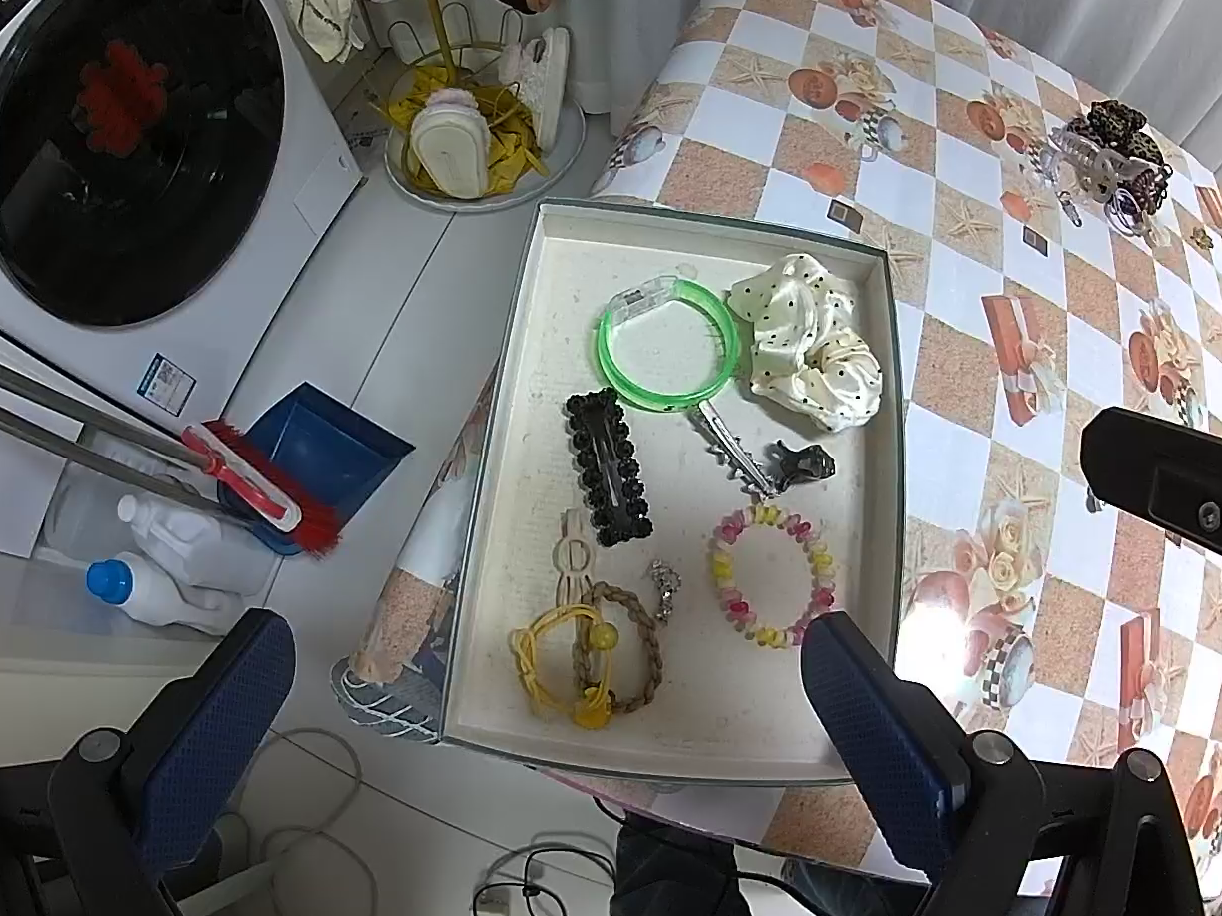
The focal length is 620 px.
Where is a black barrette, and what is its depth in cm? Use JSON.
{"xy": [599, 430], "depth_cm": 31.7}
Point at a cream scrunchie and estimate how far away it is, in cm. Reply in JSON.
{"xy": [815, 363], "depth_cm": 31.5}
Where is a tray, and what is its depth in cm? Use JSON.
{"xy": [731, 714], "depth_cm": 27.7}
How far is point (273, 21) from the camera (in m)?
0.669
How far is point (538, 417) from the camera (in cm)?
33.0
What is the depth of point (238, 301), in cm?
88.3
